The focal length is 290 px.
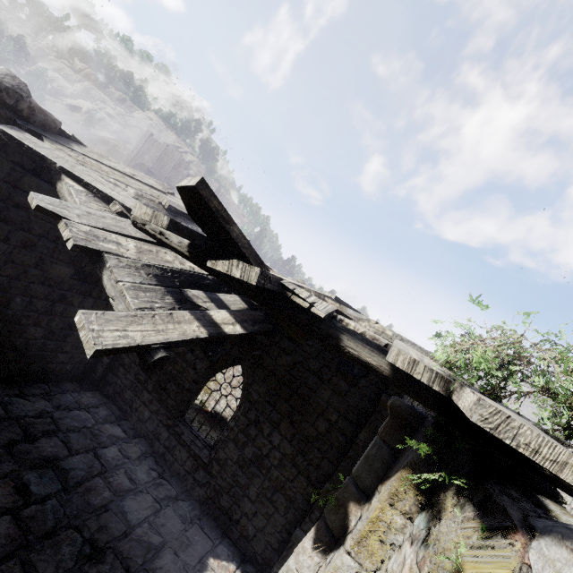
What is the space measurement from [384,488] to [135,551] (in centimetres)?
673

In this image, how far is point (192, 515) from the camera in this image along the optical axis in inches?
329

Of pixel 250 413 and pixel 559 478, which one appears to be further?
pixel 250 413

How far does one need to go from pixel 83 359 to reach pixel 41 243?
485 centimetres

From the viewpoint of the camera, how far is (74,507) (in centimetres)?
659

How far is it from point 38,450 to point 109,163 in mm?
7412

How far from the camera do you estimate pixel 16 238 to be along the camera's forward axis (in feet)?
21.7

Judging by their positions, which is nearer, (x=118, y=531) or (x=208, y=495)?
(x=118, y=531)

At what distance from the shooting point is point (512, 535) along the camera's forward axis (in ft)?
6.24

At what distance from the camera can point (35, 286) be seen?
7.60 meters

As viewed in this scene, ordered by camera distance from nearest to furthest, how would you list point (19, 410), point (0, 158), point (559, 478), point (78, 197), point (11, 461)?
point (559, 478)
point (78, 197)
point (0, 158)
point (11, 461)
point (19, 410)

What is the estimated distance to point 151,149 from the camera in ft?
234

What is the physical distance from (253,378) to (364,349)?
7101 mm

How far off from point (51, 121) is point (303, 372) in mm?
8650

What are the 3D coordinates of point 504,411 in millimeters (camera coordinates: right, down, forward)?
(1356, 777, 1782)

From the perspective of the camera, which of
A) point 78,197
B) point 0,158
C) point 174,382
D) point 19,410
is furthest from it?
point 174,382

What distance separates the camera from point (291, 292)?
2941mm

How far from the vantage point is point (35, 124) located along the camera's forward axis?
575 cm

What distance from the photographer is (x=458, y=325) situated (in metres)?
2.62

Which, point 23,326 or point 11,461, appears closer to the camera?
point 11,461

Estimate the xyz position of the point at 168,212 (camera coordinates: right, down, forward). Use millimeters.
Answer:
(-3063, -1922, 7453)

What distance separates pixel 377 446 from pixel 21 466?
8.14 meters

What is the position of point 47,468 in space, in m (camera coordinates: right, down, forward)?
(-5.83, 4.43, 6.97)
